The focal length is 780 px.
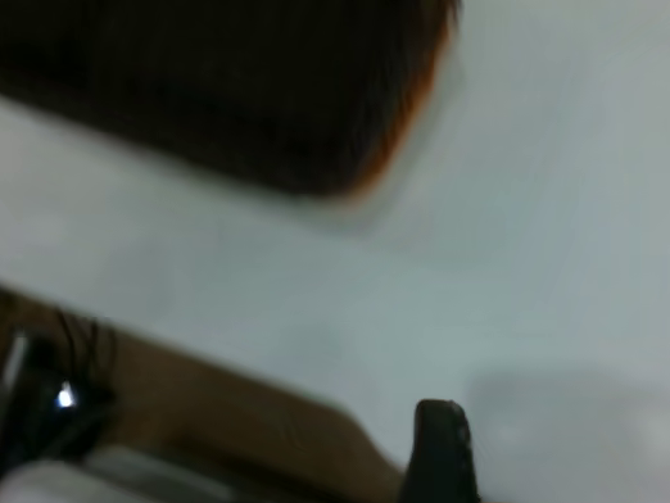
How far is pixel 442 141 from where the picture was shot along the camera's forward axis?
22.16 inches

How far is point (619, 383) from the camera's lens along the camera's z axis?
526 millimetres

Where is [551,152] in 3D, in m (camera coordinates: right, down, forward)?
(0.153, -0.070, 0.551)

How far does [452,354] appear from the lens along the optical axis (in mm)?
543

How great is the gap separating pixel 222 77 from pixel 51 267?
0.633ft

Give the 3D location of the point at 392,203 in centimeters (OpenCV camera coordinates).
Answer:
(4.1, -3.5, 56.3)

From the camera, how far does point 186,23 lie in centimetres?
58.2

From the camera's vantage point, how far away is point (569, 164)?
548 millimetres

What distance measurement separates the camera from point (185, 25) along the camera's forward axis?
58.2 cm

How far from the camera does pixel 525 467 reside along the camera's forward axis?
1.726ft

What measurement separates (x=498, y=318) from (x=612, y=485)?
13.0 cm

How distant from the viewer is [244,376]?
56.6 cm

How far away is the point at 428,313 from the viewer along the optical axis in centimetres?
54.9

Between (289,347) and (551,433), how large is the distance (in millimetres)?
189

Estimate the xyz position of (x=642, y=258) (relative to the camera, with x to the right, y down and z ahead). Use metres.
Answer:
(0.209, 0.005, 0.533)

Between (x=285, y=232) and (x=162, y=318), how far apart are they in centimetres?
11.1

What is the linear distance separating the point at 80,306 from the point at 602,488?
15.37 inches

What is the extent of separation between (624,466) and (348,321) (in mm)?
207
